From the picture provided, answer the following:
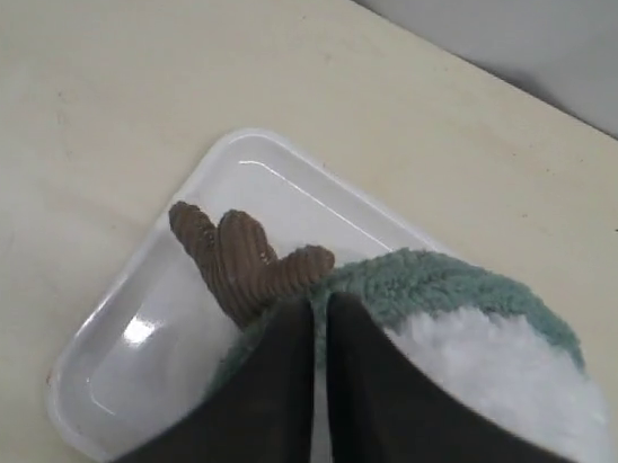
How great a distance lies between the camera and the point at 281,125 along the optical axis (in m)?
0.347

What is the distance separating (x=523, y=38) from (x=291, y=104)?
15.3cm

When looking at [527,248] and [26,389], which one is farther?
[527,248]

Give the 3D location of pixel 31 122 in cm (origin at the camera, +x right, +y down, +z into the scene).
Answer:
(-15.8, -6.2, 31.3)

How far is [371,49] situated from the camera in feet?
1.224

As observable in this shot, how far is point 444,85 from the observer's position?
380 millimetres

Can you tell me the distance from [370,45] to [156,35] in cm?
14.1

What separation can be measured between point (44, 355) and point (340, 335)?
24.4cm

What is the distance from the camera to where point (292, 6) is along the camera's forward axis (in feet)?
1.203

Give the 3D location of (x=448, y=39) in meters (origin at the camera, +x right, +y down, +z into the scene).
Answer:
(0.095, -0.132, 0.380)

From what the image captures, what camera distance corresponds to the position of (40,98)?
0.317 m

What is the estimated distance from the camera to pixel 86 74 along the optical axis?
0.326 m

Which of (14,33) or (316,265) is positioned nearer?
(316,265)

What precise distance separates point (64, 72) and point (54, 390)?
17.9cm

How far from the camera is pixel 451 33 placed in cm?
37.3

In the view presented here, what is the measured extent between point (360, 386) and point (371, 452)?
18 millimetres

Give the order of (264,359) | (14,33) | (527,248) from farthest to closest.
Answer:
(527,248) > (14,33) > (264,359)

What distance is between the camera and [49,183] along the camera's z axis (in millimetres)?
308

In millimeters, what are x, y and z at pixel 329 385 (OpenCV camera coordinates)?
(4, 30, 111)

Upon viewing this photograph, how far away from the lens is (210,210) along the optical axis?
324 mm

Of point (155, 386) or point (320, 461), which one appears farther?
point (155, 386)

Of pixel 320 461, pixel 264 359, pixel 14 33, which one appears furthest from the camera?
pixel 14 33

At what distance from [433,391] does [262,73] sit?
30.3 centimetres
